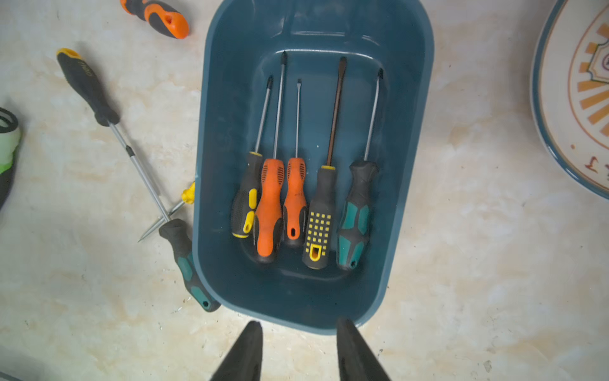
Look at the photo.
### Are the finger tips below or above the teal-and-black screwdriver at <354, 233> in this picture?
Below.

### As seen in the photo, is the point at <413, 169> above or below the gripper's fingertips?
Above.

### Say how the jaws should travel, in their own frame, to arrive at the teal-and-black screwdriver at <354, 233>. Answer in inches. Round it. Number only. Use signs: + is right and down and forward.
(2, 1, 4)

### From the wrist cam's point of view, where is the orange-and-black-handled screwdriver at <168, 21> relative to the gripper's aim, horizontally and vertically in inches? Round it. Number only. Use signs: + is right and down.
(-5, -6)

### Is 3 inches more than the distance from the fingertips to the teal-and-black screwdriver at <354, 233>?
No.

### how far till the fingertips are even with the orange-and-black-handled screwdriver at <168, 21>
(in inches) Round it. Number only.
8

